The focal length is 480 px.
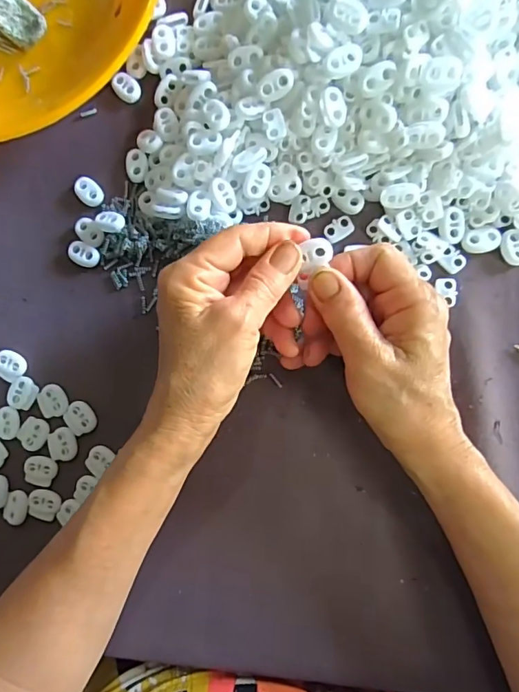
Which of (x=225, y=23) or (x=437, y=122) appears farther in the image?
(x=225, y=23)

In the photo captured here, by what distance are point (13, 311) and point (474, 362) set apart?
0.304 metres

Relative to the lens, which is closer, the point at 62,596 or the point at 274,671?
the point at 62,596

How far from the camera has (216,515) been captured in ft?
0.960

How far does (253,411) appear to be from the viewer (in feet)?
1.004

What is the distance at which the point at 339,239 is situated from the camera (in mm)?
320

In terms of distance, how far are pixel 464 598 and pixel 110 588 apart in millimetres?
207

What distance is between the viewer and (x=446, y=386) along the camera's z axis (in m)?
0.251

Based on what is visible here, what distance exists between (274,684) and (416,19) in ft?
1.333

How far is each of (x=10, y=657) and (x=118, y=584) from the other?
0.215ft

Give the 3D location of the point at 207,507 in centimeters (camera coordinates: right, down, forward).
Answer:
(-3.3, 10.3, 29.3)

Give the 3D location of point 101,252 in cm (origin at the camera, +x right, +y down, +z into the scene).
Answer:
(-10.8, -6.3, 32.1)

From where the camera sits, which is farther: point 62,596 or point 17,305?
point 17,305

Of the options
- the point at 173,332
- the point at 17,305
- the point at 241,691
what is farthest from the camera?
the point at 17,305

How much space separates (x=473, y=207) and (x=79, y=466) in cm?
29.8

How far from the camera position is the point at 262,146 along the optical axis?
31.2cm

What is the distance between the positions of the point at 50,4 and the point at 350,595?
449 mm

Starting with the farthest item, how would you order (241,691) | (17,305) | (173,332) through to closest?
(17,305) → (241,691) → (173,332)

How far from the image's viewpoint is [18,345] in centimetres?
31.7

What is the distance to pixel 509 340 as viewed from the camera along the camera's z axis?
309mm

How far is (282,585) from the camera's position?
291 mm

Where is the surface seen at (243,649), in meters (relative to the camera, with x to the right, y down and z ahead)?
(-0.011, 0.195, 0.293)

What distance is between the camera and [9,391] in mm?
306
